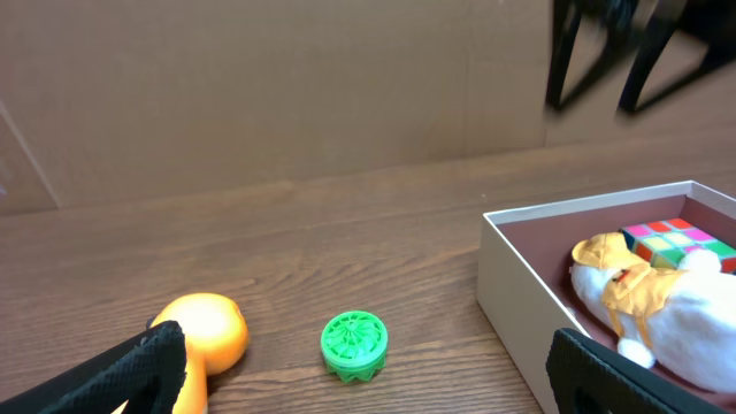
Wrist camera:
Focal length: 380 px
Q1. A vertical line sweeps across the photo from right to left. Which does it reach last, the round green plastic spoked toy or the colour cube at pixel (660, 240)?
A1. the round green plastic spoked toy

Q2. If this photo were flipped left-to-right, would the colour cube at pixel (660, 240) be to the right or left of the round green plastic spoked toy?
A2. left

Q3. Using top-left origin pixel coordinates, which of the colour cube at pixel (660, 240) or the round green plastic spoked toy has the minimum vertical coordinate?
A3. the colour cube

